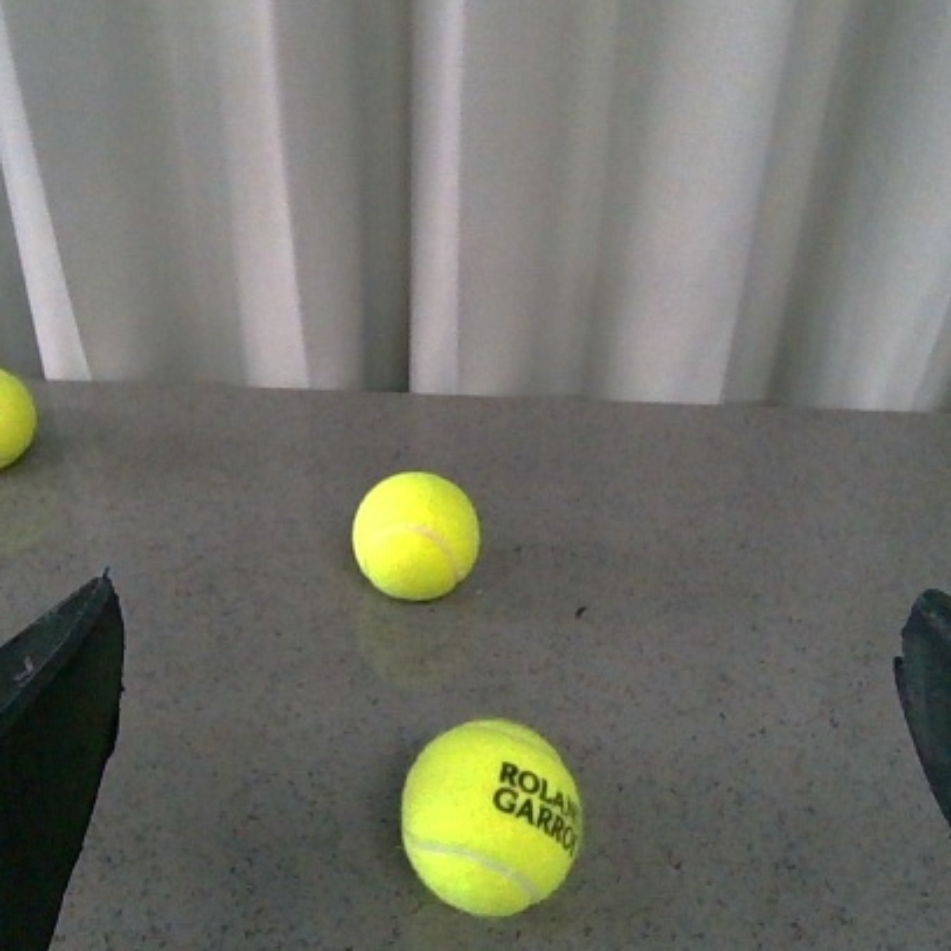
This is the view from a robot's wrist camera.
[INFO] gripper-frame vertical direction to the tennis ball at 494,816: down
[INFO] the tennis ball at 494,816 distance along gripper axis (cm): 13.4
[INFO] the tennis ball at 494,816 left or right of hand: right
